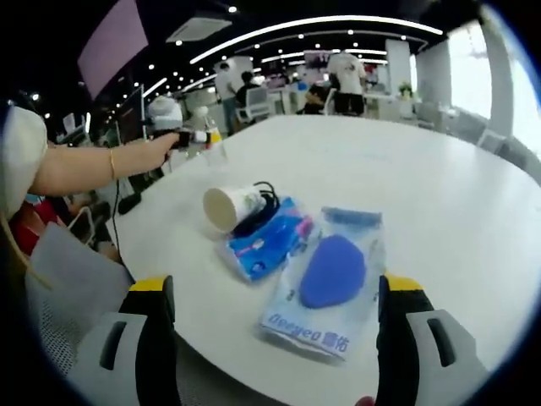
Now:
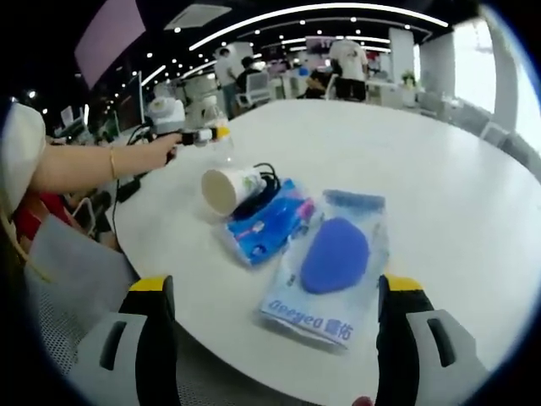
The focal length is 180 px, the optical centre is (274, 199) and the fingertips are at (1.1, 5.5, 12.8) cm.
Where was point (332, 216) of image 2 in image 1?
[331, 234]
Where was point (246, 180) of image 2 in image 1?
[246, 198]
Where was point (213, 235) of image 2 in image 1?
[214, 251]
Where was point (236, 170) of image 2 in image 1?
[236, 189]
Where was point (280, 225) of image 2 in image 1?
[279, 242]
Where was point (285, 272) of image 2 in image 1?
[284, 288]
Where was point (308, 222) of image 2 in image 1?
[307, 240]
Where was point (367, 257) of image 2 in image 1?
[364, 272]
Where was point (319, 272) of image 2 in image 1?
[318, 288]
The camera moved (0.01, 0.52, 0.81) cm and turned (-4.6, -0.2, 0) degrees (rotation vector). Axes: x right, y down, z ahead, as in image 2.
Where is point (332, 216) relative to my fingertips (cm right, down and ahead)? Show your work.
In image 1: (331, 234)
Lens distortion: small
Without the rotation = (331, 234) rotated by (4.6, 0.2, 0) degrees = (331, 219)
Parallax in y = 219 - 216 = 3 px, too small to triangulate
Estimated depth ≈ 24.9 cm
Right of the camera ≈ 8.5 cm
Down from the camera ≈ 2.5 cm
Offset = (right, down, depth) - fingertips = (8.5, 2.5, 24.9) - (1.1, 5.5, 12.8) = (7.4, -3.0, 12.1) cm
Is that point where the fingertips would close? no
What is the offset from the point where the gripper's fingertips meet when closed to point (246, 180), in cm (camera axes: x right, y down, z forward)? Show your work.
In image 1: (246, 198)
Lens distortion: small
Without the rotation = (246, 198) rotated by (4.6, 0.2, 0) degrees = (247, 184)
Parallax in y = 184 - 180 = 4 px, too small to triangulate
Estimated depth ≈ 26.5 cm
Right of the camera = (x - centre x) * depth / focal length = (246 - 274) * 26.5 / 180 = -4.1 cm
Down from the camera = (y - centre y) * depth / focal length = (180 - 199) * 26.5 / 180 = -2.8 cm
Offset = (right, down, depth) - fingertips = (-4.1, -2.8, 26.5) - (1.1, 5.5, 12.8) = (-5.2, -8.3, 13.7) cm
Is that point where the fingertips would close? no
